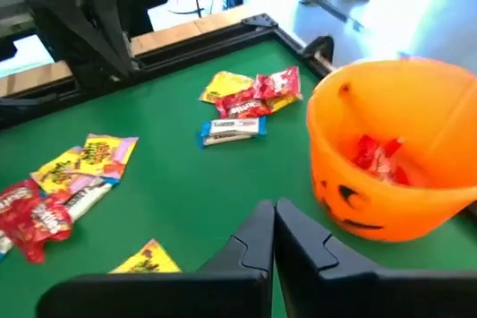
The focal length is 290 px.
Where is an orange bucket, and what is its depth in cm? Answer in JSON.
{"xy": [416, 99], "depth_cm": 32.5}
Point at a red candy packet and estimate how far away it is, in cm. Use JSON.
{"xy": [275, 85], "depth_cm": 46.8}
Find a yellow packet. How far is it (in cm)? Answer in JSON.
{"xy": [229, 83], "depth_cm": 51.3}
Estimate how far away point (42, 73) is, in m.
0.588
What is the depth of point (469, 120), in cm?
28.9
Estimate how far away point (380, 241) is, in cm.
32.5
